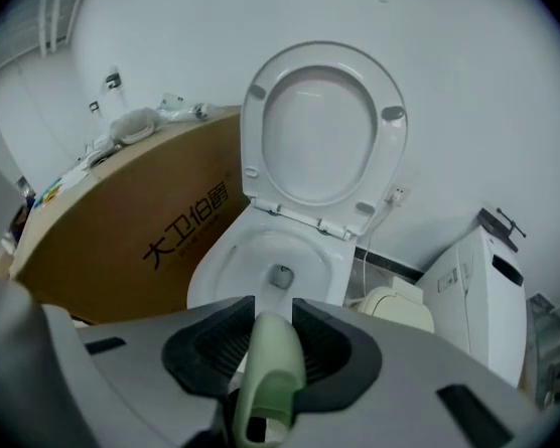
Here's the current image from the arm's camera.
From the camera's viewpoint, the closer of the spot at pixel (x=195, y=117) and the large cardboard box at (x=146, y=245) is the large cardboard box at (x=146, y=245).
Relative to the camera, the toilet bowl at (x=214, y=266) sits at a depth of 38 cm.
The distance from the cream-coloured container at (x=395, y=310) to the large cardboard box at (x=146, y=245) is 62 cm.
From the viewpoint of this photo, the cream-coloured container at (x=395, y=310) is 28 cm away.
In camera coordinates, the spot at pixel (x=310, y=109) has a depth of 26 cm.
